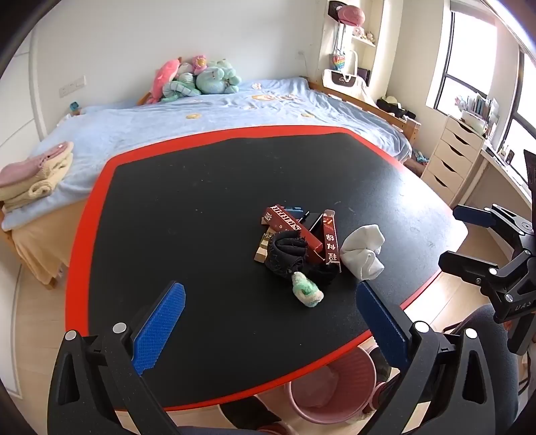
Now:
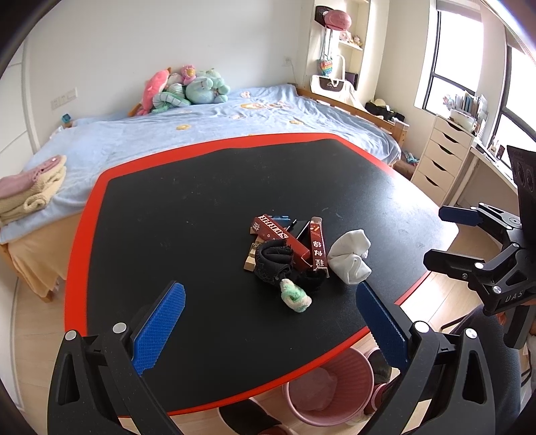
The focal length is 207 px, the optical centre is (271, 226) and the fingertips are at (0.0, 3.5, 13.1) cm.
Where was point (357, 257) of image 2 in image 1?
[371, 252]
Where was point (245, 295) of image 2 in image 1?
[254, 288]
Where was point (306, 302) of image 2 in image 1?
[318, 297]
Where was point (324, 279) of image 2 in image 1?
[336, 273]
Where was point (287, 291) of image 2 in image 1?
[299, 285]
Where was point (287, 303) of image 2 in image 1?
[299, 298]
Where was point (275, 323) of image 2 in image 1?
[285, 318]
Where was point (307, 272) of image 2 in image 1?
[319, 266]
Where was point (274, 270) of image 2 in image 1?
[287, 262]
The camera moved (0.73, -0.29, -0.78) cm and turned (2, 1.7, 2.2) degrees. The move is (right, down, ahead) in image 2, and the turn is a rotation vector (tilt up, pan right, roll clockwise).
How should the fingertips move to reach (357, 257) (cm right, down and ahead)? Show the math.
Match in image 1: (371, 252)
Lens distortion: small
With the camera's turn undone = (371, 252) rotated by (-2, -1.7, -2.2) degrees = (365, 255)
Parallax in x = 365 − 357 = 8 px, too small to triangulate
Depth ≈ 20.7 cm
Right of the camera ≈ 9.3 cm
Down from the camera ≈ 3.3 cm
Offset = (right, down, depth) − fingertips = (9.3, 3.3, 20.7) − (0.0, 3.5, 13.1) = (9.3, -0.2, 7.6) cm
Is that point where the fingertips would close? no
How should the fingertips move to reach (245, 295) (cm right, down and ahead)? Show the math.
Match in image 1: (254, 288)
Lens distortion: small
With the camera's turn undone = (254, 288) rotated by (-2, -1.7, -2.2) degrees = (250, 297)
Parallax in x = 250 − 245 = 5 px, too small to triangulate
Depth ≈ 21.0 cm
Right of the camera ≈ -2.7 cm
Down from the camera ≈ 7.4 cm
Offset = (right, down, depth) − fingertips = (-2.7, 7.4, 21.0) − (0.0, 3.5, 13.1) = (-2.7, 3.9, 7.9) cm
Is that point where the fingertips would close? no
